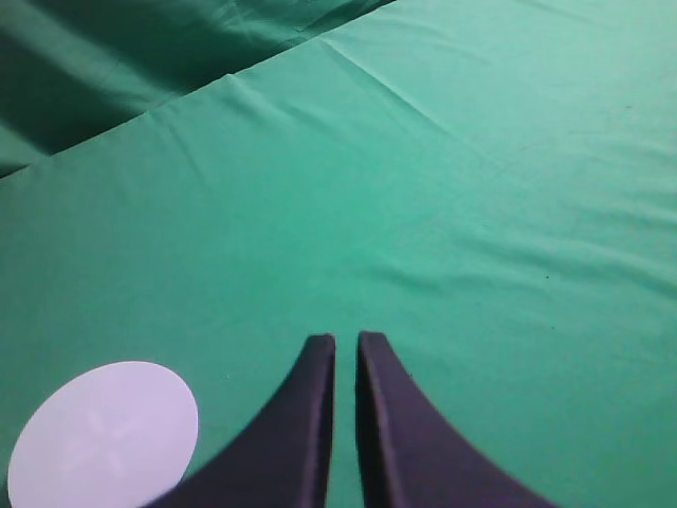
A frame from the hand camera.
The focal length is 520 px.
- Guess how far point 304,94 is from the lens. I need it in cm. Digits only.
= 60.0
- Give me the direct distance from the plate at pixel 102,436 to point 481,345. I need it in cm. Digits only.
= 25.4
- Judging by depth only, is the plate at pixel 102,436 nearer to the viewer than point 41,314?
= Yes.
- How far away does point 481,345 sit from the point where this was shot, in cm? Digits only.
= 33.9
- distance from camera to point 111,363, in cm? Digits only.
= 39.2
